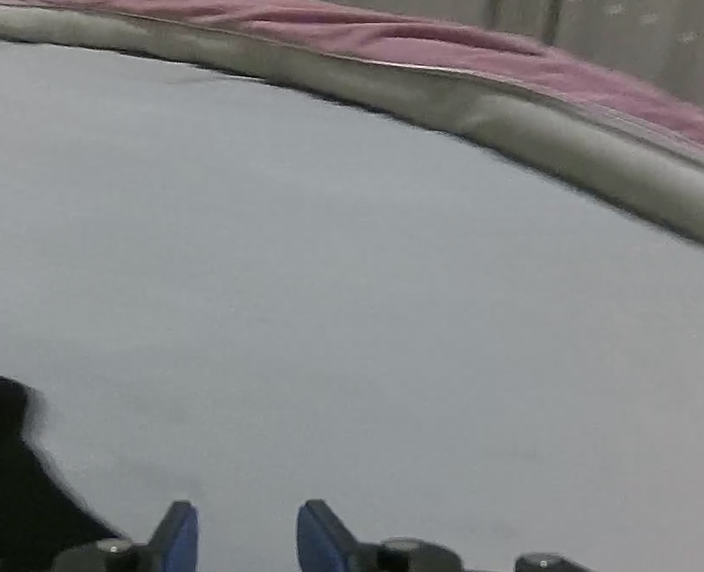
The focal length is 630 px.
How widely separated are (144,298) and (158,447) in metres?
0.104

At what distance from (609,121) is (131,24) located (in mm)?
651

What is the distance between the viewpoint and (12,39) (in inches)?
36.28

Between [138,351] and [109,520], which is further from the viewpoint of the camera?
[138,351]

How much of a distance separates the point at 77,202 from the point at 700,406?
0.397m

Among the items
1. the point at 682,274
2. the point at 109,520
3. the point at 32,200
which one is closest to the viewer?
the point at 109,520

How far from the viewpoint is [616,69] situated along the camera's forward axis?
181.2cm

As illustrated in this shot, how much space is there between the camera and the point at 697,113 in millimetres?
641

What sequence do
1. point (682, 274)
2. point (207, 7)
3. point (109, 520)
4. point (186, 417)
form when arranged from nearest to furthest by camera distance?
point (109, 520), point (186, 417), point (682, 274), point (207, 7)

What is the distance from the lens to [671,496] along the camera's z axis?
24.4 cm

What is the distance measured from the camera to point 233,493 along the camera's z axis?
20.4cm

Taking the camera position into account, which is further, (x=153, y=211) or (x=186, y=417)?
(x=153, y=211)

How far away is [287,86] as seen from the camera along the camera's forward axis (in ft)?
2.495

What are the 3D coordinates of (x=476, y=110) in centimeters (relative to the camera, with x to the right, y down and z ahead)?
(13.6, -18.9, 65.9)

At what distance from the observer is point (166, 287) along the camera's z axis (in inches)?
12.24

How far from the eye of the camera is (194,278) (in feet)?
1.060

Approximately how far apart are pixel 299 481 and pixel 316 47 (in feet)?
2.042

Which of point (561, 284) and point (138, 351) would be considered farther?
point (561, 284)

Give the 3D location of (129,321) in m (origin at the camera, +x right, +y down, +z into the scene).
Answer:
(-0.101, 0.015, 0.279)

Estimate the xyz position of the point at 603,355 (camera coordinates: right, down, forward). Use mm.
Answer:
(141, 35, 336)

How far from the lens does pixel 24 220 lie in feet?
1.151

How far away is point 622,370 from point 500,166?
1.126ft

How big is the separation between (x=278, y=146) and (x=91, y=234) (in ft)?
0.773
